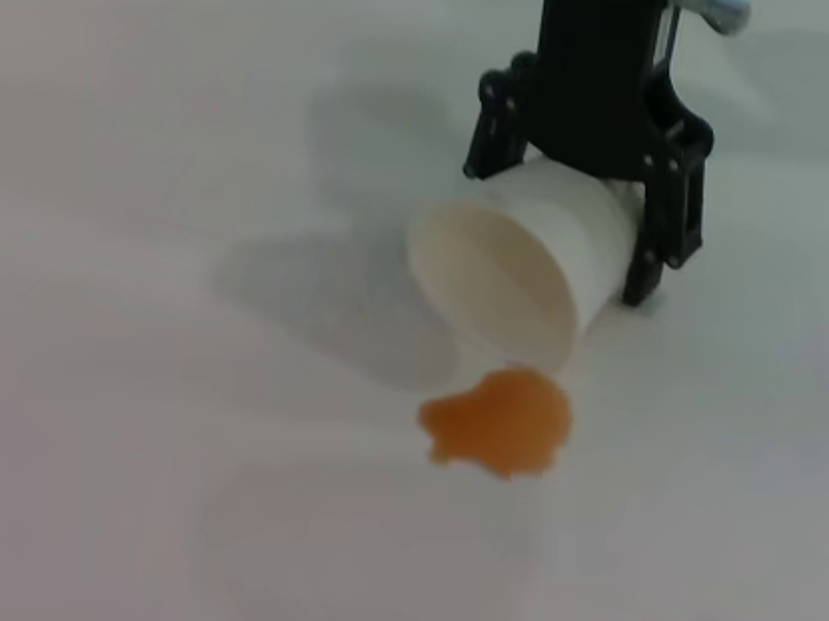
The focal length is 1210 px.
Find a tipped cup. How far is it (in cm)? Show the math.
Location: (510, 268)
Edge pixels: (458, 333), (577, 172)
Apparent span = sqrt((577 - 458)**2 + (333 - 172)**2) = 200 px
Physical span ~ 7.4 cm
Depth = focal length * physical span / apparent span = 1210 * 7.4 / 200 = 44.8 cm
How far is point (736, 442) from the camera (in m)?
0.431
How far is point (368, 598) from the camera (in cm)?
36.5
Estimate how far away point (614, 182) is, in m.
0.454
